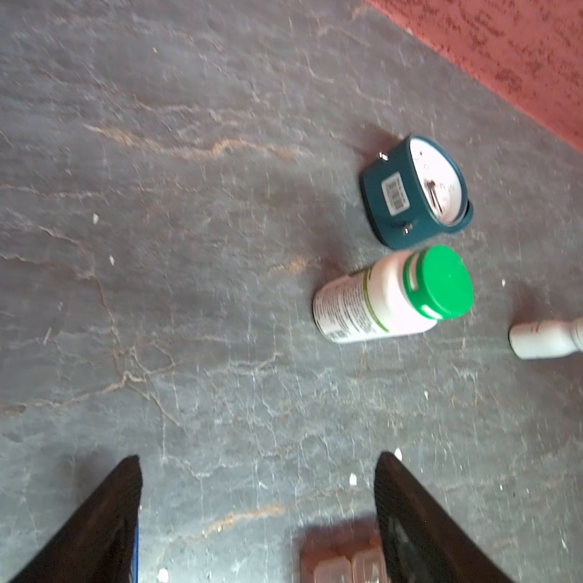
In real life, the white pill bottle at (413, 290) is about 108 millimetres long.
The white pill bottle at (413, 290) appears at a camera distance of 196 millimetres.
